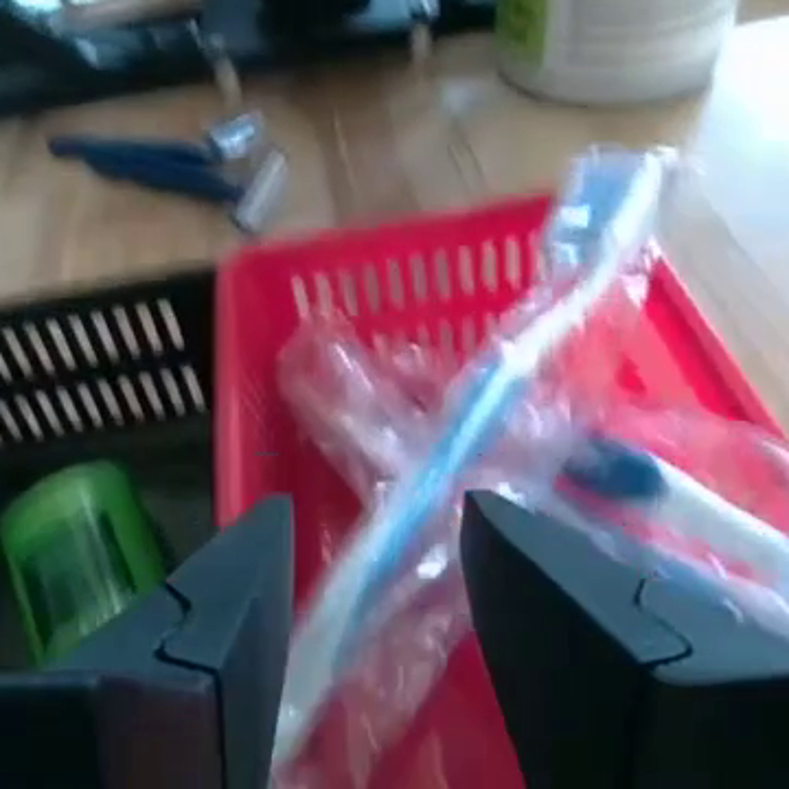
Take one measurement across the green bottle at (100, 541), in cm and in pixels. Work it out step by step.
Actual size ≈ 3.8 cm
Endpoints: (12, 586), (150, 517)
Size in pixels = √((150 − 12)² + (586 − 517)²) = 154 px
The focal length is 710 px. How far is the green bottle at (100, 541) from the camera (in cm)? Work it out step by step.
Depth = focal length × actual size / size in pixels = 710 × 3.8 / 154 = 17.5 cm
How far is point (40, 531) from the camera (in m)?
0.186
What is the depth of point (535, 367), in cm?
15.5
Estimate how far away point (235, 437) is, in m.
0.160
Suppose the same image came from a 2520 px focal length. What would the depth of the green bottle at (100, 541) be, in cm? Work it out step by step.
Depth = focal length × actual size / size in pixels = 2520 × 3.8 / 154 = 62.2 cm
